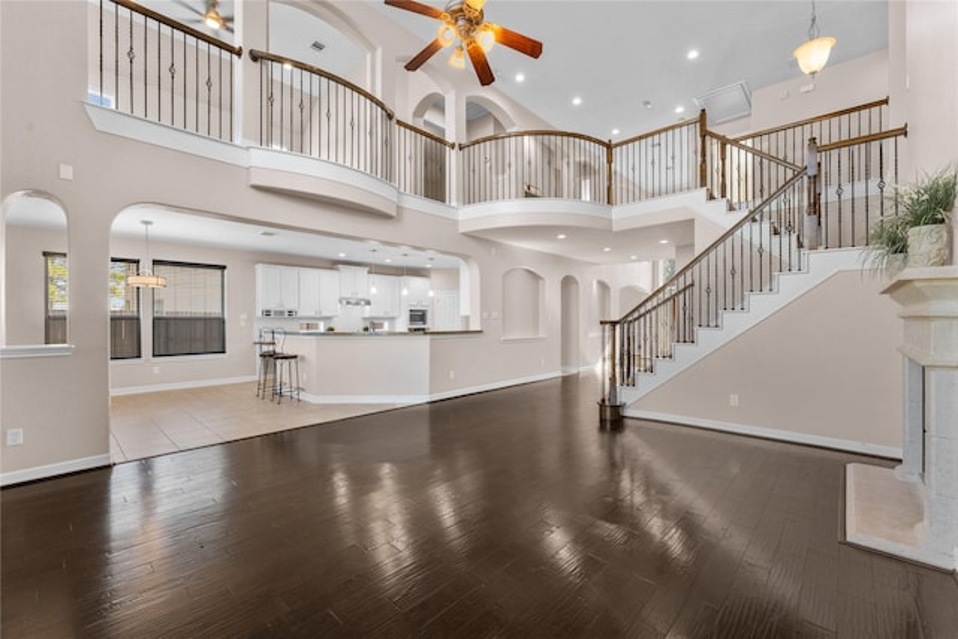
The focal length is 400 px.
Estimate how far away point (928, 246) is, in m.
2.248
